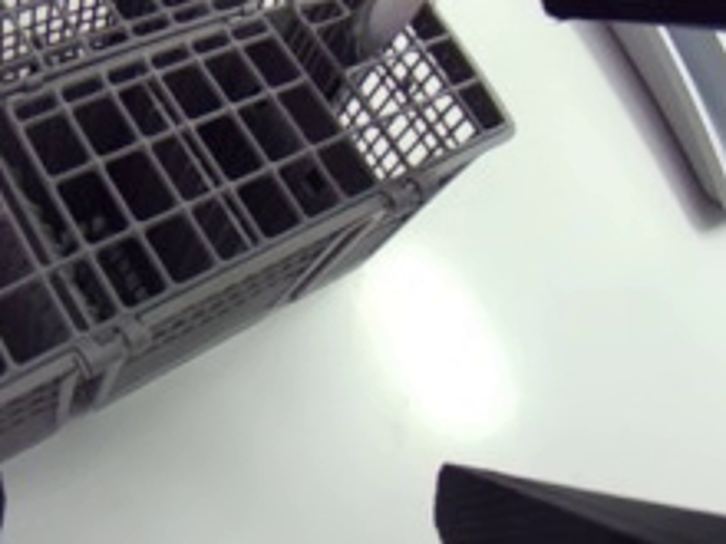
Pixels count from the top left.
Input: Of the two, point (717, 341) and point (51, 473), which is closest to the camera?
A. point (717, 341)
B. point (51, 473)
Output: B. point (51, 473)
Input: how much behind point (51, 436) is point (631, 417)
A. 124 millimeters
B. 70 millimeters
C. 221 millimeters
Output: A. 124 millimeters
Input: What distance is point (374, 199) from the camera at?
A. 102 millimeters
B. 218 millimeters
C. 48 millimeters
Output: B. 218 millimeters
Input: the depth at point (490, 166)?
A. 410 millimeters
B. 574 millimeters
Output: A. 410 millimeters
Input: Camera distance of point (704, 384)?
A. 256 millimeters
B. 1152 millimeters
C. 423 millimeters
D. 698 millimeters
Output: C. 423 millimeters
